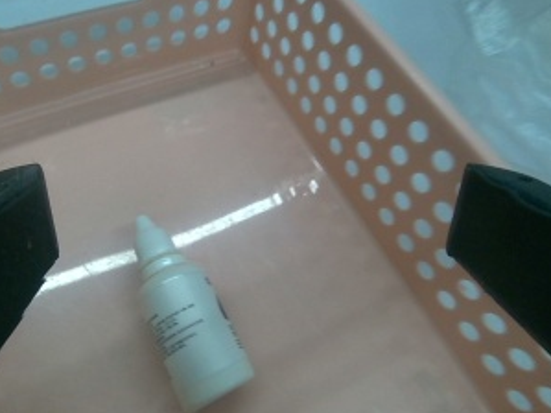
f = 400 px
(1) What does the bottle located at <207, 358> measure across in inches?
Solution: About 1.1 in.
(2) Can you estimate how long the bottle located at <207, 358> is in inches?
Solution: About 3.3 in.
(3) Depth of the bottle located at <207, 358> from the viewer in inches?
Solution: About 5.8 in.
